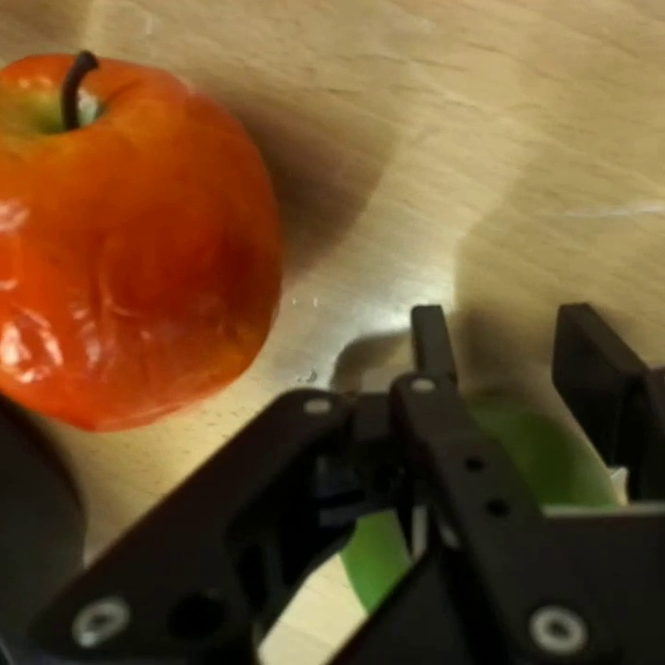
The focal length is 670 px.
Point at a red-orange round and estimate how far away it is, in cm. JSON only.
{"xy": [84, 247], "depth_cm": 11.4}
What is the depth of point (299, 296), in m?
0.188
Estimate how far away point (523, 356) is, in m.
0.172
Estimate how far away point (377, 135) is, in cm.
15.5
